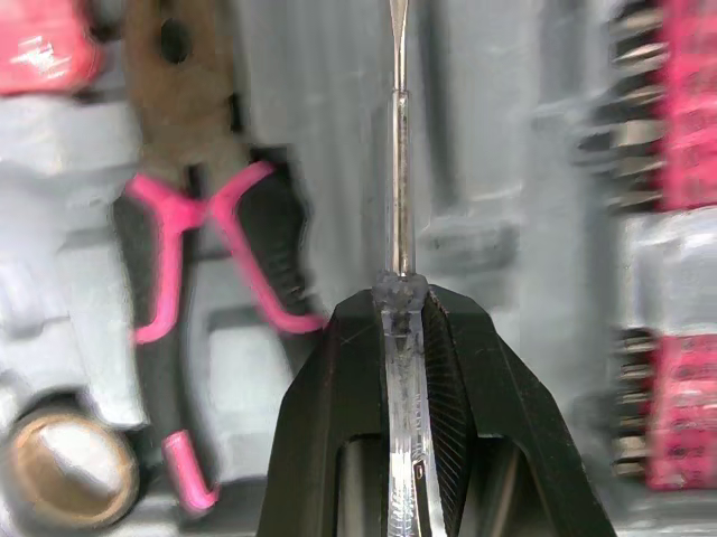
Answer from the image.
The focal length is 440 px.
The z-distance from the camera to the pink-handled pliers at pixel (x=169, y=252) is 0.109m.
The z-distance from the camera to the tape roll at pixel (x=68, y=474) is 0.135m.
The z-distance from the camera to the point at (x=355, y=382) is 0.066m.
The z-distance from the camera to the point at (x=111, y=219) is 0.111m.
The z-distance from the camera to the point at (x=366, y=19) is 0.097m.
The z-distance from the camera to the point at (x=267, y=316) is 0.113m.
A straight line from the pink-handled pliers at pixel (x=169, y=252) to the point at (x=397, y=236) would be 0.057m long.
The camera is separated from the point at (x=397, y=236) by 0.100m.
